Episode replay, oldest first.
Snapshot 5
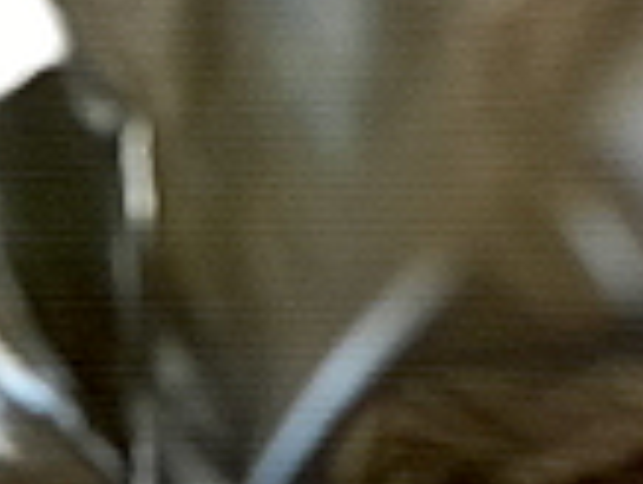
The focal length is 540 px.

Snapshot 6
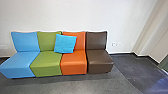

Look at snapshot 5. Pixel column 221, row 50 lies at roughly 10.4 cm from the camera.
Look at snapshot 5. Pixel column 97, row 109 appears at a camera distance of 11.1 cm.
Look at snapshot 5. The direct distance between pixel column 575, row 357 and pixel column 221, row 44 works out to 9.3 cm.
